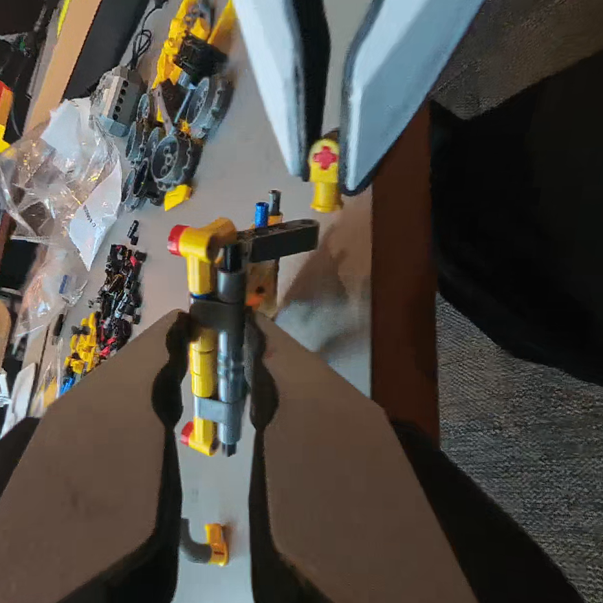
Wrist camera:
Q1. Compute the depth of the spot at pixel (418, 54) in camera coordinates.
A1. The spot at pixel (418, 54) lies at roughly 4.1 inches from the camera.

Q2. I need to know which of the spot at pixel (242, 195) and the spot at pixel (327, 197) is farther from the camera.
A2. Of the spot at pixel (242, 195) and the spot at pixel (327, 197), the more distant from the viewpoint is the spot at pixel (242, 195).

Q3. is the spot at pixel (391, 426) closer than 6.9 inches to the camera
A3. yes

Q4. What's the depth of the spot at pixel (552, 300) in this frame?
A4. The distance from the camera to the spot at pixel (552, 300) is 10.7 inches.

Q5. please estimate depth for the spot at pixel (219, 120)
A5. The camera is separated from the spot at pixel (219, 120) by 13.4 inches.

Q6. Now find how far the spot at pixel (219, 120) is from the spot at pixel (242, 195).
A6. The spot at pixel (242, 195) and the spot at pixel (219, 120) sit about 3.3 inches from each other.

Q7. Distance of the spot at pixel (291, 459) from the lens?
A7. The range from the camera to the spot at pixel (291, 459) is 3.3 inches.

